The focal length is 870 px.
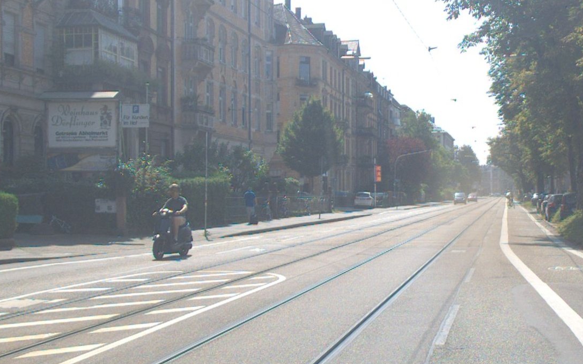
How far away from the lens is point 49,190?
30428 millimetres

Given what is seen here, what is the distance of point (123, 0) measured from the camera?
4441 centimetres

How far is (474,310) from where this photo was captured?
1097 centimetres

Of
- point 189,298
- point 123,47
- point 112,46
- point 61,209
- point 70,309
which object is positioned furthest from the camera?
point 123,47

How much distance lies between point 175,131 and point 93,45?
13.3m

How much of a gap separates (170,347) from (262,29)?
60.4m

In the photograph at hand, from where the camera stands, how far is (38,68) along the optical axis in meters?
36.8

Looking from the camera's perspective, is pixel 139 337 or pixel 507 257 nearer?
pixel 139 337

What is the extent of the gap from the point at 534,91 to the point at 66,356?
38146mm

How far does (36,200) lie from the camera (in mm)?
30587

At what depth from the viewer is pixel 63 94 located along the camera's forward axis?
37.6 metres

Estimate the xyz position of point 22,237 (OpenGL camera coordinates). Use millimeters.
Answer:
(-8514, -1698, -28667)

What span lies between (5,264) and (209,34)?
38.8m

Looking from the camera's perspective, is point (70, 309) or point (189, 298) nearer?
point (70, 309)

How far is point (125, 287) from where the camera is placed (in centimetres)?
1478

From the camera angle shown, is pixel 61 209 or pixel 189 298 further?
pixel 61 209

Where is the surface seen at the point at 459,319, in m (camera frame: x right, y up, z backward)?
(2.01, -1.57, -10.20)

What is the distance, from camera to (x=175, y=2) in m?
50.5

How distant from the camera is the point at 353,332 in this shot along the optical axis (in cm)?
953

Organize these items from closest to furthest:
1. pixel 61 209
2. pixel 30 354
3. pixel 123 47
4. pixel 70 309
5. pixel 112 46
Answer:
pixel 30 354 < pixel 70 309 < pixel 61 209 < pixel 112 46 < pixel 123 47

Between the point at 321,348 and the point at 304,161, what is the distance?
207ft

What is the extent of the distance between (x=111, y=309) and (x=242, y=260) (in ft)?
27.4

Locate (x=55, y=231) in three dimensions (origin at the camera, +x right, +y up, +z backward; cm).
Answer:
(-776, -156, -2965)
